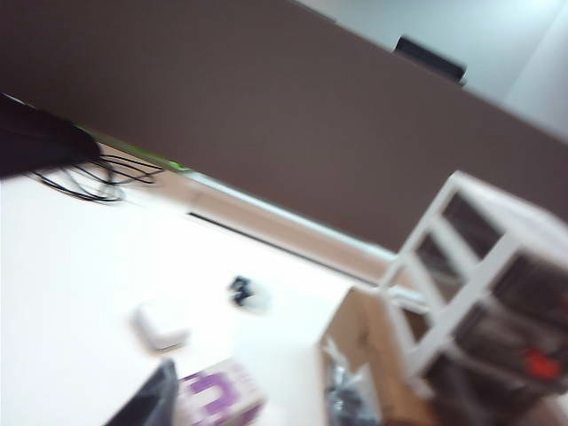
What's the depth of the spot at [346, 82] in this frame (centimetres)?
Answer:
66.8cm.
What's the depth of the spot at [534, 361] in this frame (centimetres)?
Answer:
33.0cm.
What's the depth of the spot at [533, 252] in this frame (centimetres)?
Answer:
29.4cm.
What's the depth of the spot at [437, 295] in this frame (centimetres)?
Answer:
37.5cm.
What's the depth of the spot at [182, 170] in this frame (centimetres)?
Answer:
77.2cm.
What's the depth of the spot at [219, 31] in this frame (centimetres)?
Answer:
64.0cm.
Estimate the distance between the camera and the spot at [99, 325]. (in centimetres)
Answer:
39.3cm.
